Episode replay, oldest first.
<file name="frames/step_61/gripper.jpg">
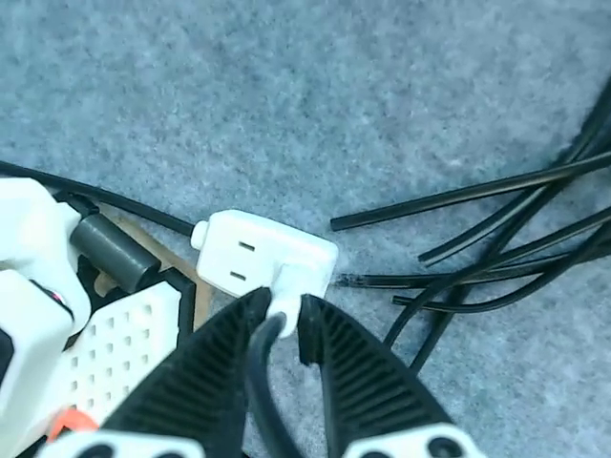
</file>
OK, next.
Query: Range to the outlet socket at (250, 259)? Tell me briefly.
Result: 14.5 centimetres.
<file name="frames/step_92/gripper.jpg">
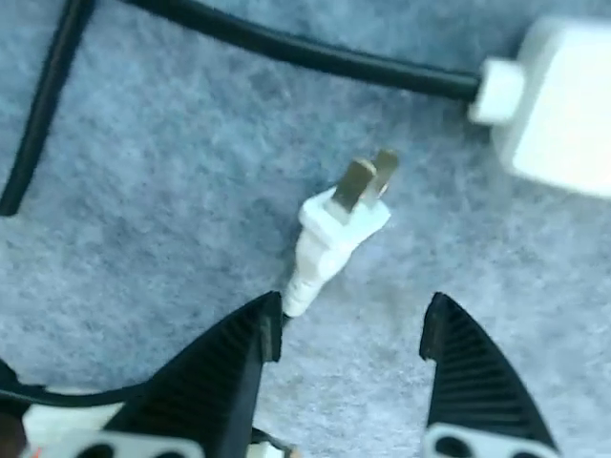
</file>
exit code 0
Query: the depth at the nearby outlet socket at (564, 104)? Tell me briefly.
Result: I'd say 7.6 centimetres.
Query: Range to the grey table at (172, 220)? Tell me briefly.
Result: I'd say 11.9 centimetres.
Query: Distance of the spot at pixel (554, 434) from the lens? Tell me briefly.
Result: The camera is 15.3 centimetres from the spot at pixel (554, 434).
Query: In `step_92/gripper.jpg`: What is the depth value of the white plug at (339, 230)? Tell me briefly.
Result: The white plug at (339, 230) sits about 10.0 centimetres away.
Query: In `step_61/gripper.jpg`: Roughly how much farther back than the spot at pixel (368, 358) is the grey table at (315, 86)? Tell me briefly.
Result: 4.3 centimetres, approximately.
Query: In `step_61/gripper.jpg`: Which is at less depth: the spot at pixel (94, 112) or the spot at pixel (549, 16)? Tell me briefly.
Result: The spot at pixel (549, 16) is closer.
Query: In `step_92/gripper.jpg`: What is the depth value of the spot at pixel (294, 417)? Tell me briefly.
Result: That's 16.2 centimetres.
